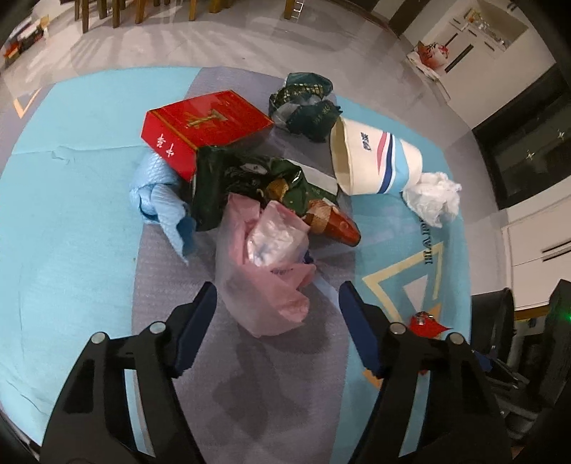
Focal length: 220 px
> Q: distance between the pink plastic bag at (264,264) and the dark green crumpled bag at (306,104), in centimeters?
13.4 centimeters
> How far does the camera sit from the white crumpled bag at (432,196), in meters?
0.177 meters
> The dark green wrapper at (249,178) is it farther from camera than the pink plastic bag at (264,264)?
yes
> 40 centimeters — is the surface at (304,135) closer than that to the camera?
yes
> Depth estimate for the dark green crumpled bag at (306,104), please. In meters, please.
0.155 meters
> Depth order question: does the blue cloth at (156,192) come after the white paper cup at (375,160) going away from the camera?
no
